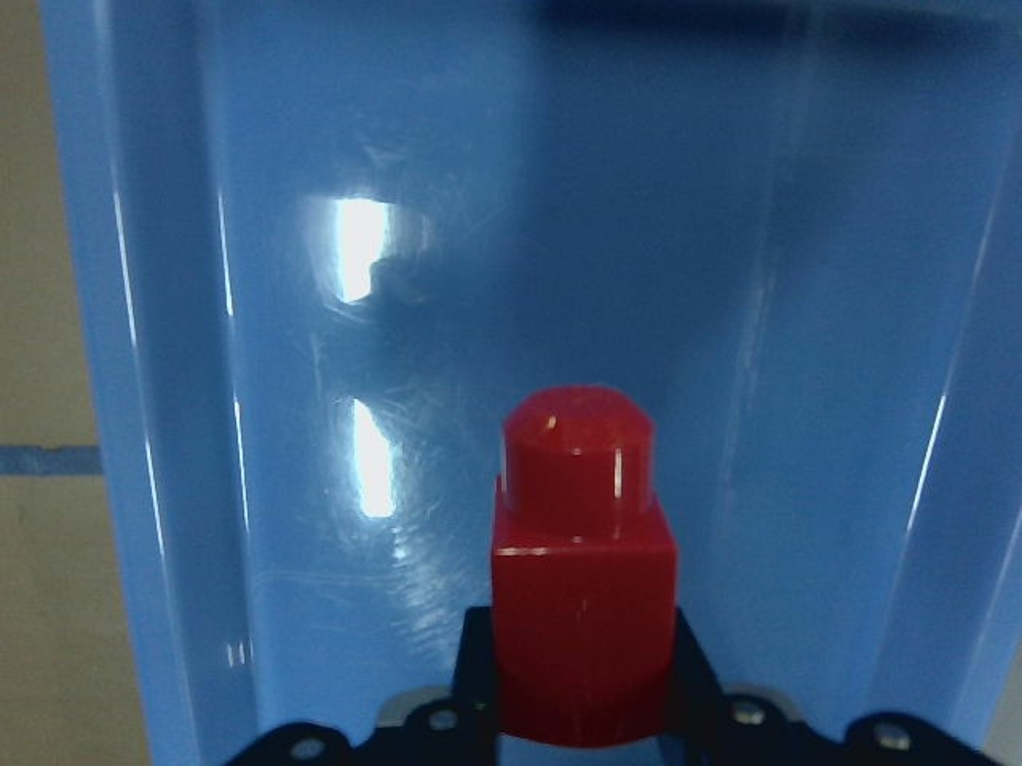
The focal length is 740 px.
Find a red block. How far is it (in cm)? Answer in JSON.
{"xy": [583, 557], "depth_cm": 13.1}
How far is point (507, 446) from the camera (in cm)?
14.4
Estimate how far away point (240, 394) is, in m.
0.20
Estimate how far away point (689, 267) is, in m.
0.20
